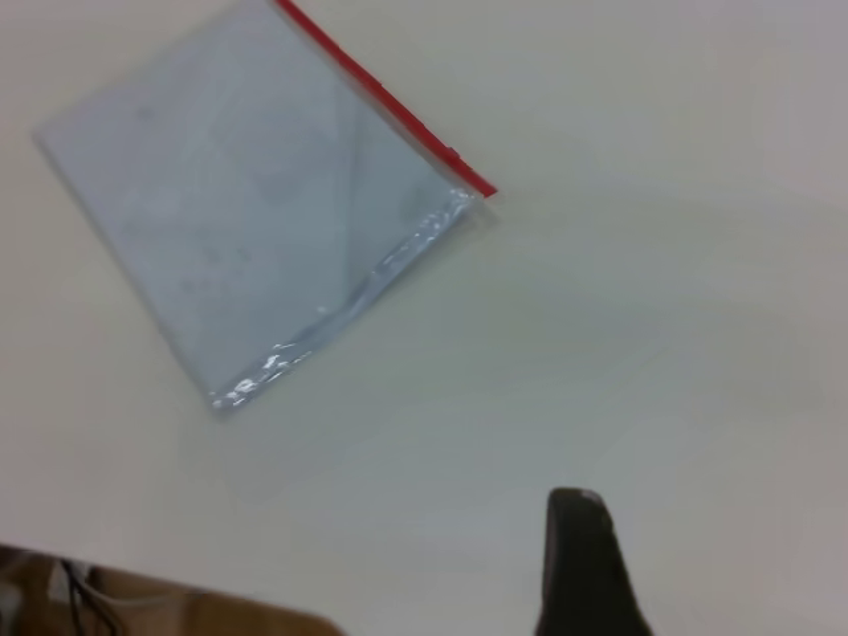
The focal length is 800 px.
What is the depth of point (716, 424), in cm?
47.0
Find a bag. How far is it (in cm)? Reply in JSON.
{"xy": [251, 184], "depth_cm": 58.9}
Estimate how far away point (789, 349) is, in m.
0.482
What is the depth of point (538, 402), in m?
0.491
